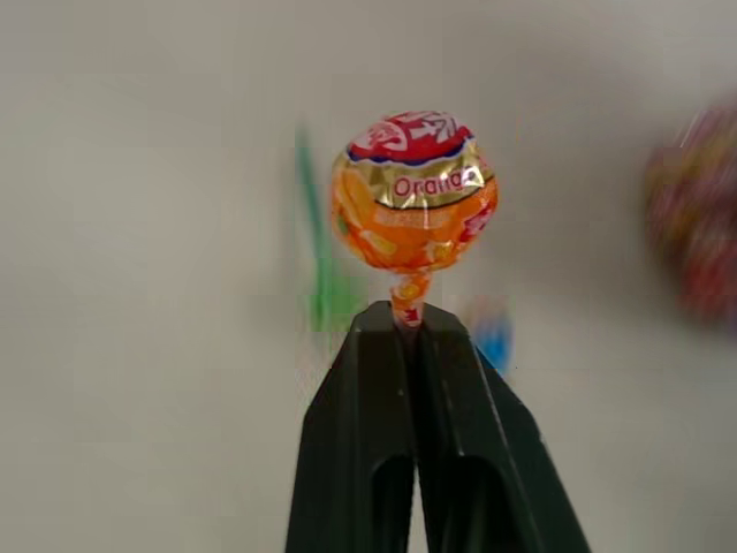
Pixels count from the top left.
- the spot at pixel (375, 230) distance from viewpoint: 78mm.
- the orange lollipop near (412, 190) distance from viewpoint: 77mm.
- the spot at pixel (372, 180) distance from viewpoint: 79mm.
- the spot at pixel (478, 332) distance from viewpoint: 179mm.
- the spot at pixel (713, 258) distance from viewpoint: 205mm.
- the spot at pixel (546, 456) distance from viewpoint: 61mm.
